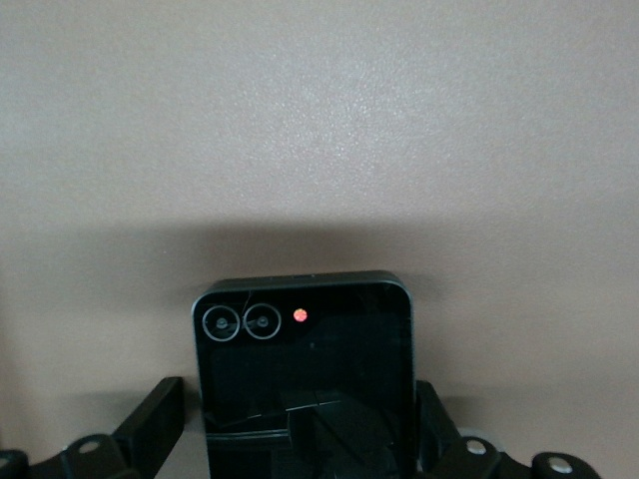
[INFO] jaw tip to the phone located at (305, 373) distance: 0.044 meters
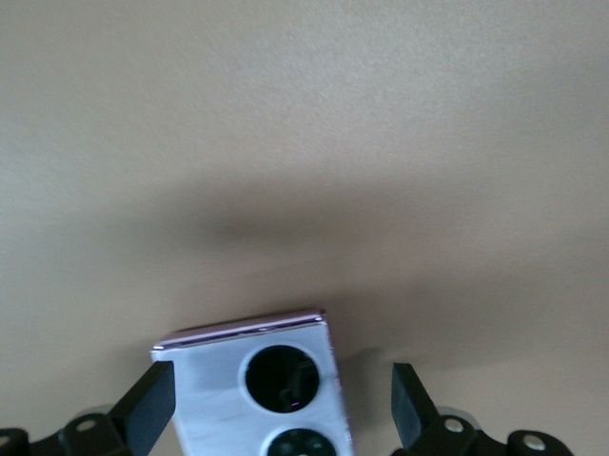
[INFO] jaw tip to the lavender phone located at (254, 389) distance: 0.017 meters
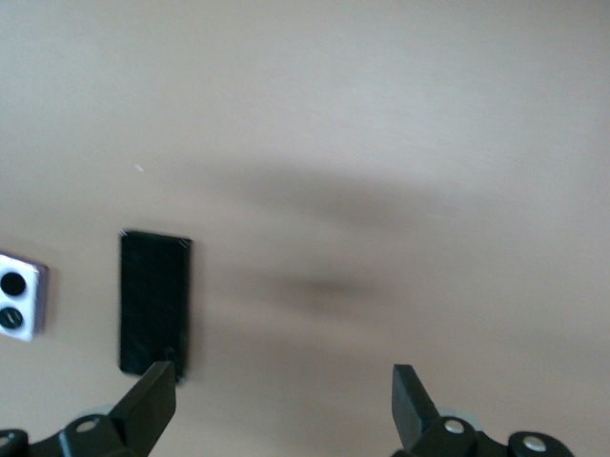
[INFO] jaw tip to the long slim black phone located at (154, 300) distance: 0.247 meters
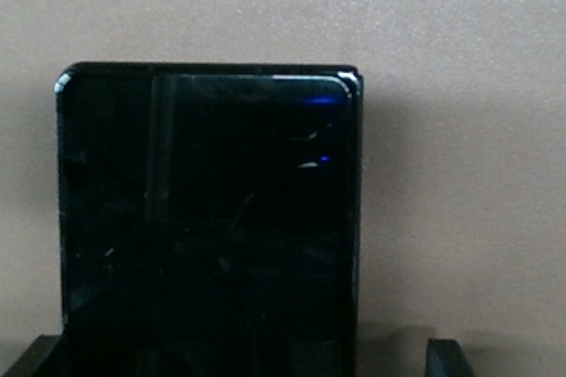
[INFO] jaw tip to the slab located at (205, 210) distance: 0.053 meters
